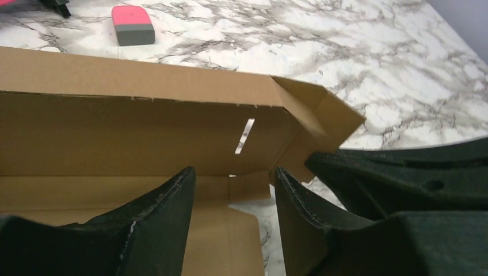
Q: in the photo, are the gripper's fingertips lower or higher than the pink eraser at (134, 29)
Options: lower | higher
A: lower
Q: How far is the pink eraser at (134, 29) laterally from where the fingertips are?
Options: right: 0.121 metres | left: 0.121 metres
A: left: 0.121 metres
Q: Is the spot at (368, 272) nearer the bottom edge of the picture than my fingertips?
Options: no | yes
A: yes
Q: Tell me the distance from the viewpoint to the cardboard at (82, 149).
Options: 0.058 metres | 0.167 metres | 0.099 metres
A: 0.167 metres
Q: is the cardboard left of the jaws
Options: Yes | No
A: Yes
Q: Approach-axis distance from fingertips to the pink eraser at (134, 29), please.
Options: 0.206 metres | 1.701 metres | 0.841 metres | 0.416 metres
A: 0.206 metres
